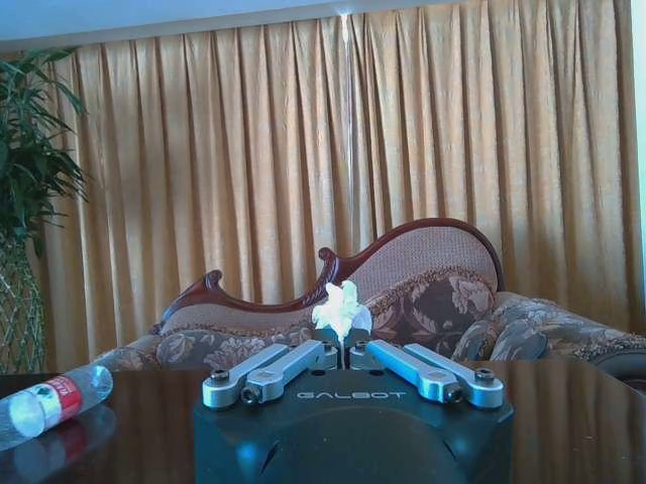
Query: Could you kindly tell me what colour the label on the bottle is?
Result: The label on the bottle is mainly red.
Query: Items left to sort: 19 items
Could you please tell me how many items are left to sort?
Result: 19 items
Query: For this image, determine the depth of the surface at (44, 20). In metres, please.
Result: 2.12 m
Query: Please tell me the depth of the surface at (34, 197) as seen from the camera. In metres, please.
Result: 1.91 m
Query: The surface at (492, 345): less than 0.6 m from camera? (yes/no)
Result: no
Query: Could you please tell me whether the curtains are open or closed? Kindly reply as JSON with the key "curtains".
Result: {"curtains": "closed"}
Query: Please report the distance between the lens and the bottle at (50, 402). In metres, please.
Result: 0.53 m
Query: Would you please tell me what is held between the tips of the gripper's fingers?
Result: A crumpled white object
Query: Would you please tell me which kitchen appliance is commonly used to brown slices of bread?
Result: A toaster
